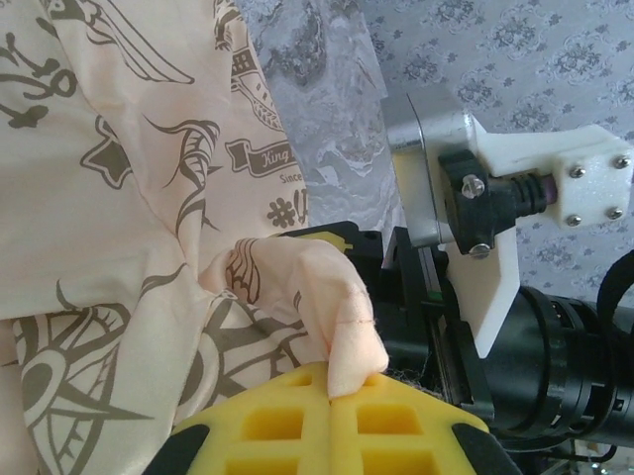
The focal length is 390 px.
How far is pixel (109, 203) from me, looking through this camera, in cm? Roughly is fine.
16
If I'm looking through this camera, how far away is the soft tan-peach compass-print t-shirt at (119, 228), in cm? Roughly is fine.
16
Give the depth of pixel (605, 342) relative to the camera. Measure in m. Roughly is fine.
0.15
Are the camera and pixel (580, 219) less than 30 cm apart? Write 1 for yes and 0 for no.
1
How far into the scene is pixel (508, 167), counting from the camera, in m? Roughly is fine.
0.11
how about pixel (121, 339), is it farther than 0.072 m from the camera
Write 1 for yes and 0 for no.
1
